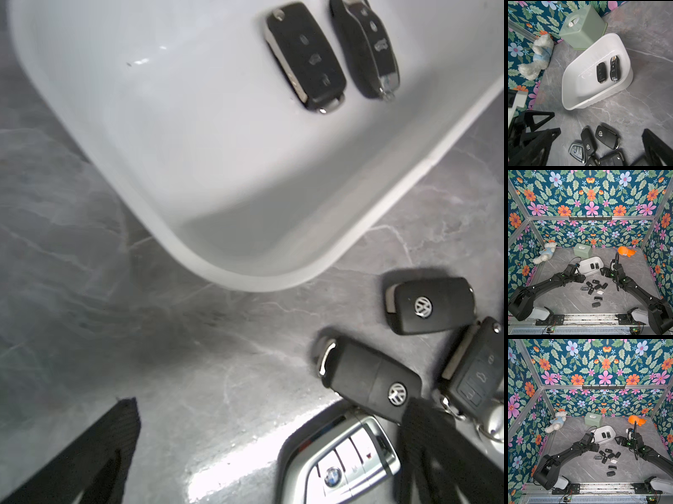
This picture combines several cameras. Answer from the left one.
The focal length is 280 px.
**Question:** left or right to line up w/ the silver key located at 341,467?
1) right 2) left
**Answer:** 1)

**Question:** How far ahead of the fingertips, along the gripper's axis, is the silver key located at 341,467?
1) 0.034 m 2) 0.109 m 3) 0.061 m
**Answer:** 1)

